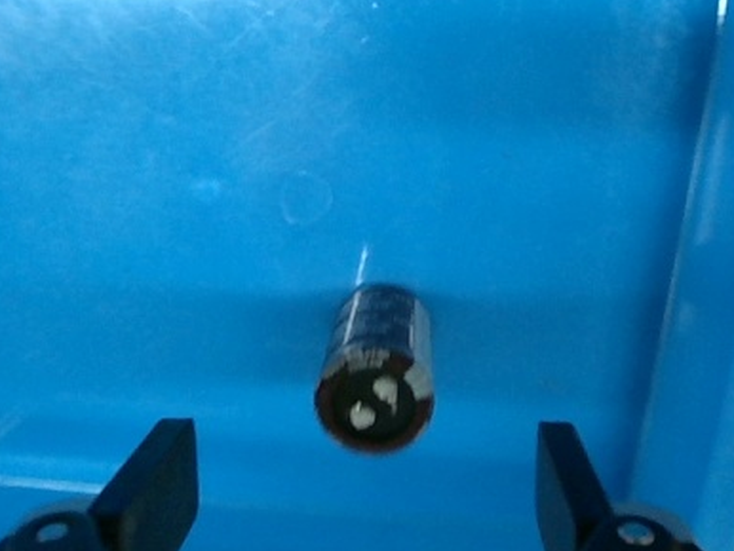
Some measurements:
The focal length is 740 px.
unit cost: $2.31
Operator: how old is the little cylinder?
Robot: can't tell from the photo
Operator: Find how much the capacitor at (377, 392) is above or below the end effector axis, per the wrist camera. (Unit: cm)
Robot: up: 1.2
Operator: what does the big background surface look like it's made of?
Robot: probably plastic, maybe painted metal
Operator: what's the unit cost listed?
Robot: $2.31
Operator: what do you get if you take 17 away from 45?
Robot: 45 minus 17 is 28.
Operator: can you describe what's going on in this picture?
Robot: a small dark cylinder with two pale metallic spots on its end lies on a scuffed bright blue surface. two black gripper fingers poke in from the bottom left and bottom right corners, on either side of it. nothing is being held right now.
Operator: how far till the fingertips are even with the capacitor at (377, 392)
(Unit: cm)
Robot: 2.1
